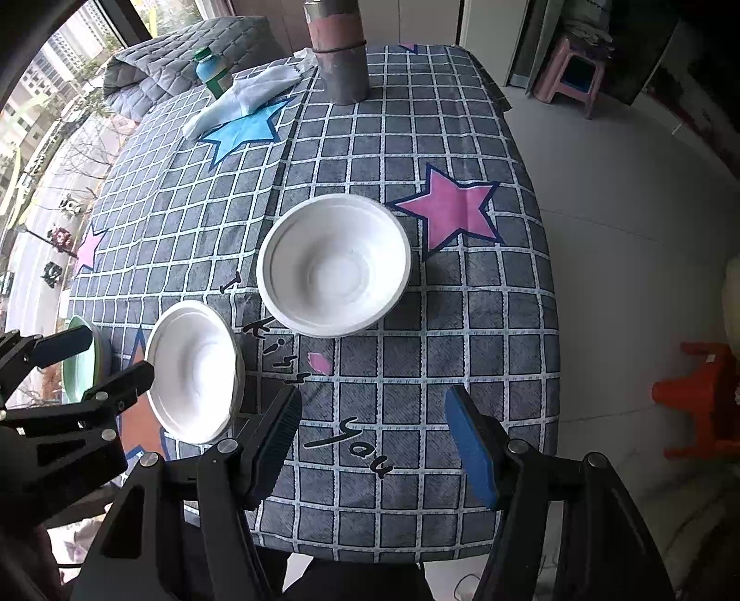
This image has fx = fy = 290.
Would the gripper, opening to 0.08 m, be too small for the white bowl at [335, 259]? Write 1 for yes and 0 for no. 1
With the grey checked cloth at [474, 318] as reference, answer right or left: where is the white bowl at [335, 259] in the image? Left.
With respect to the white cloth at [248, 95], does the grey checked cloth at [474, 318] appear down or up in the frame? Down.
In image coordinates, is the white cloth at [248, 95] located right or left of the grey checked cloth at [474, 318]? Left.
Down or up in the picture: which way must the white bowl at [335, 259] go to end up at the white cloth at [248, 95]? Up.
